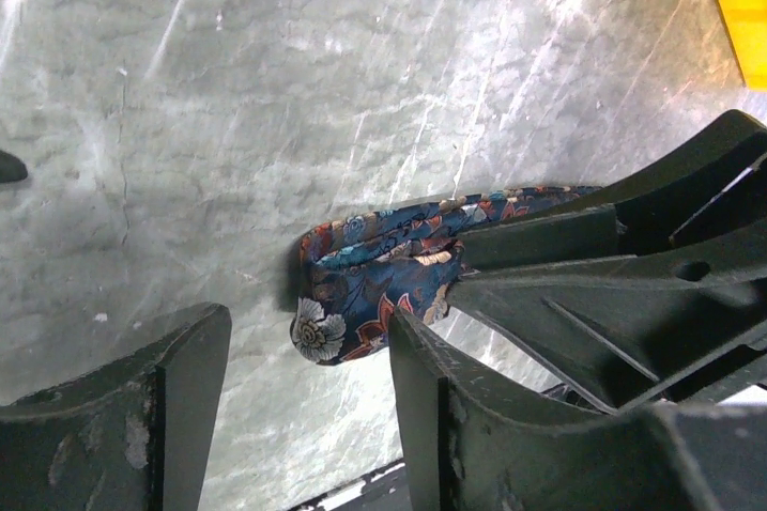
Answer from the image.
Determine if the end effector, advanced 66 centimetres along its pointing direction, would still be short of the yellow tray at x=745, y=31. -> no
gripper to the yellow tray: go left or go right? -> right
